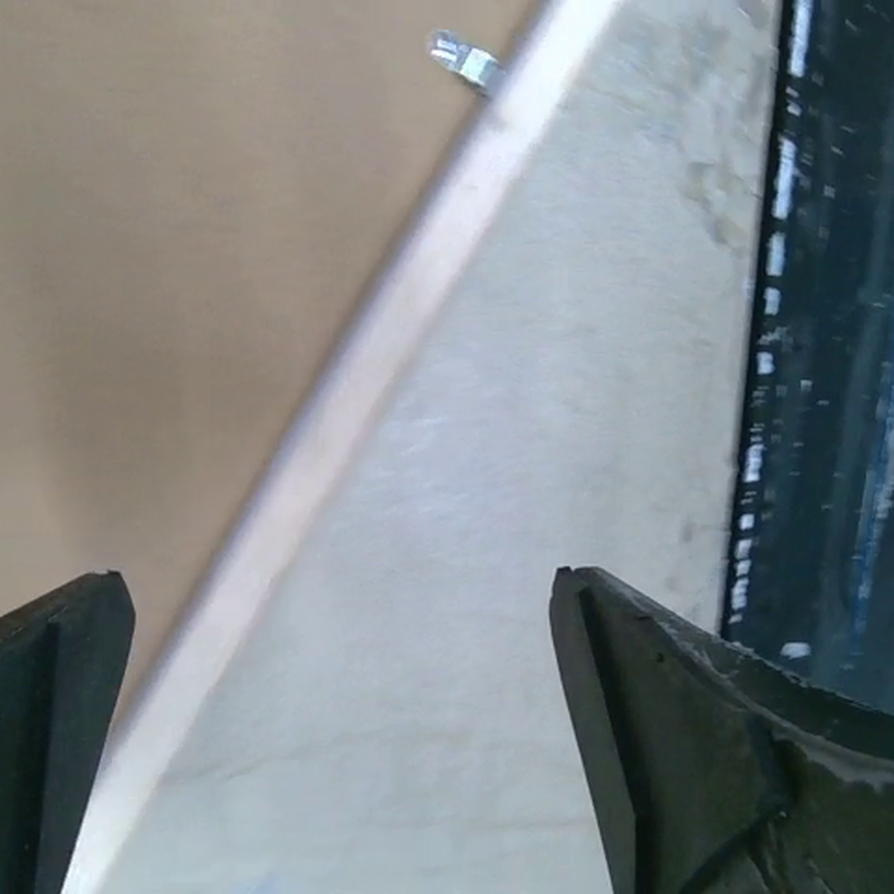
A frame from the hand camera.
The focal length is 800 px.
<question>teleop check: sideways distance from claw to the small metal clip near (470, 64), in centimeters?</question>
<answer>2.9 cm right</answer>
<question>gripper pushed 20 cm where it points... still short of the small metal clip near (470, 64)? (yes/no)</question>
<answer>no</answer>
